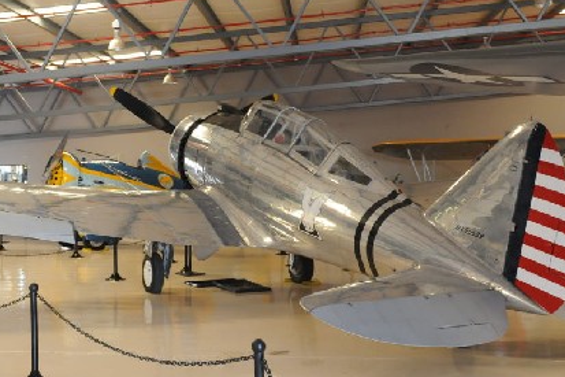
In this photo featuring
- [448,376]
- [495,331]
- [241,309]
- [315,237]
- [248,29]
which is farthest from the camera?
[248,29]

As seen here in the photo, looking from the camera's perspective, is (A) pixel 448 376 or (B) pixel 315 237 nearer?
(A) pixel 448 376

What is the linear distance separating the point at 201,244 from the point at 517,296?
405 cm

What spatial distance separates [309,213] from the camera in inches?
273

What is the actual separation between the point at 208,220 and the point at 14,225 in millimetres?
2211

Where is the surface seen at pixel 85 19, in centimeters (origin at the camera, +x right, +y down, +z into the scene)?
(-394, -336, 1406)

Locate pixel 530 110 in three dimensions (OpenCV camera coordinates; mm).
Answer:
(6920, -2185, 20533)

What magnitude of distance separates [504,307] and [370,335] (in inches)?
43.5

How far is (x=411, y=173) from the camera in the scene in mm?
20840

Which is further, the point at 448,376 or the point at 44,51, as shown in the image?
the point at 44,51

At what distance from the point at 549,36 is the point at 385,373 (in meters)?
16.7

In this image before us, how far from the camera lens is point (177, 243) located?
7982 mm

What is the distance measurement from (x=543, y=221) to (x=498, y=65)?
165 cm

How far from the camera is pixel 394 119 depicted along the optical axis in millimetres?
21293

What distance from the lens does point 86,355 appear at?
6027 millimetres

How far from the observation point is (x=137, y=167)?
15.9 m

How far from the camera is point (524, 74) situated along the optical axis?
3.59 metres

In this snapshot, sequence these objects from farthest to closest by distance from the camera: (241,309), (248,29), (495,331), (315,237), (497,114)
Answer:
(497,114) → (248,29) → (241,309) → (315,237) → (495,331)

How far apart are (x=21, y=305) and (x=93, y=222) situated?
185 centimetres

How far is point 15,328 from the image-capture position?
7246 mm

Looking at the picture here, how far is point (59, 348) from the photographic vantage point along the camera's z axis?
6272 mm

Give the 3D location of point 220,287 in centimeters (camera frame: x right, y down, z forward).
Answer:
(-89, 141, 1021)

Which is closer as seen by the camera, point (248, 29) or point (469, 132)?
point (248, 29)
